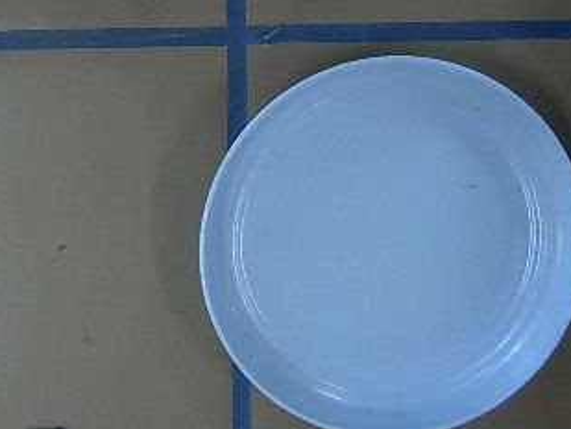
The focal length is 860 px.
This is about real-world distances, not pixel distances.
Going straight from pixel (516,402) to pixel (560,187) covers 12.7 centimetres.
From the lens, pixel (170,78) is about 44.4 centimetres away.
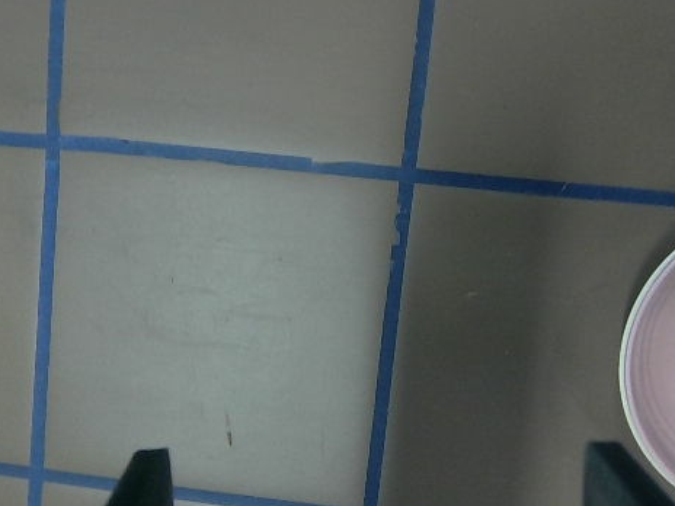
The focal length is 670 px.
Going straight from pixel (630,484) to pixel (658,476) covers 39.3 centimetres.
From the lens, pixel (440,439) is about 47.5 centimetres away.
